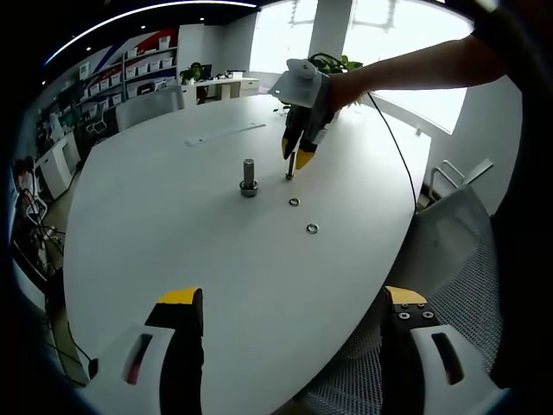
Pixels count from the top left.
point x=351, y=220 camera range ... 31.9 centimeters
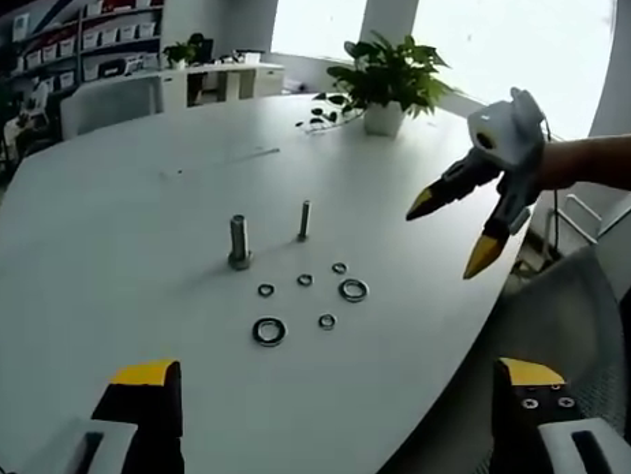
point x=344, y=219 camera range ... 47.1 centimeters
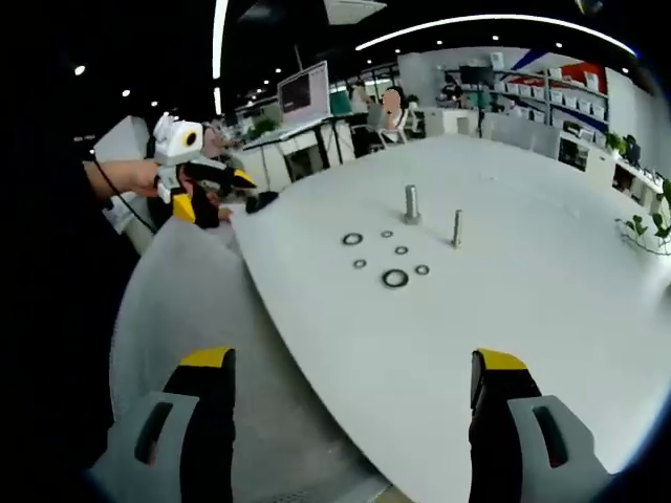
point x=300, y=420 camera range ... 15.7 centimeters
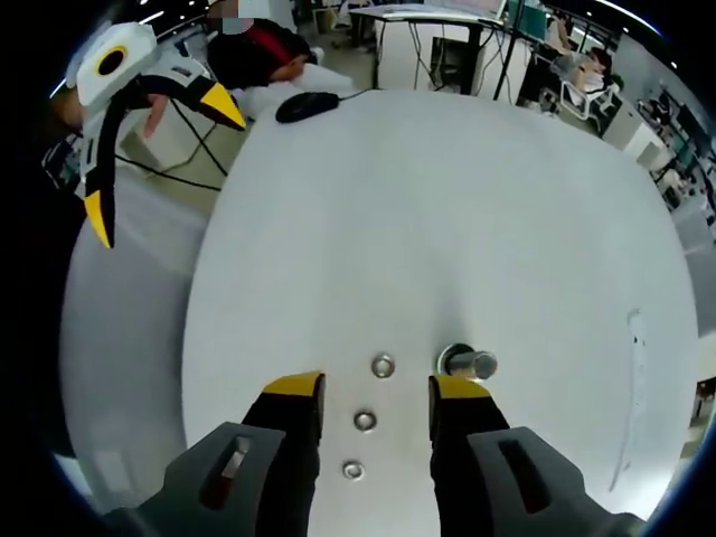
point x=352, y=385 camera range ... 18.1 centimeters
